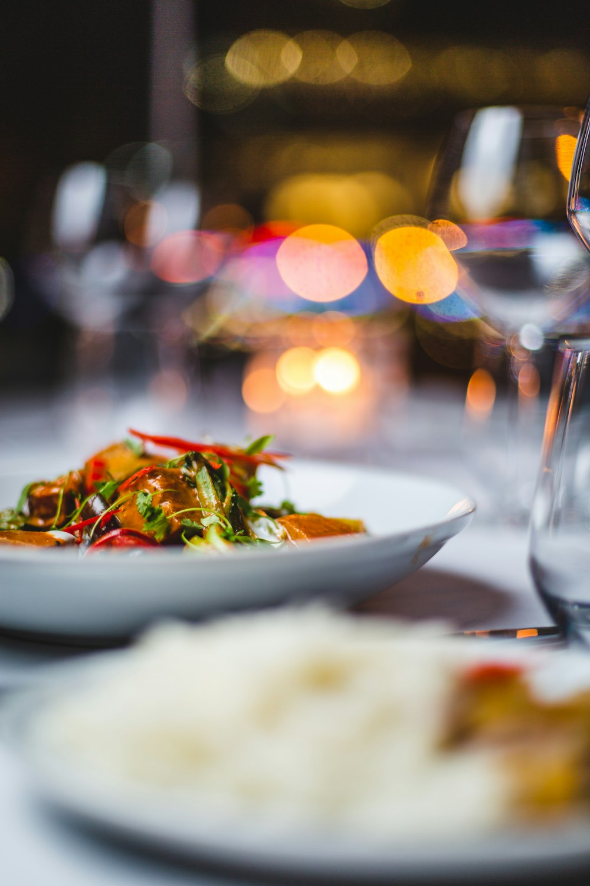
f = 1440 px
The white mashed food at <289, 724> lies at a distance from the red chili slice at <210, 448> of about 30.2 centimetres.
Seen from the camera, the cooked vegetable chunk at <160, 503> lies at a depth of 64.5 centimetres.
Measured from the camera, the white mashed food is 42.5 centimetres away.
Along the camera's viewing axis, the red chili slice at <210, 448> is 71.3 centimetres out.
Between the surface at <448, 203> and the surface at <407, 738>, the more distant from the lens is the surface at <448, 203>.
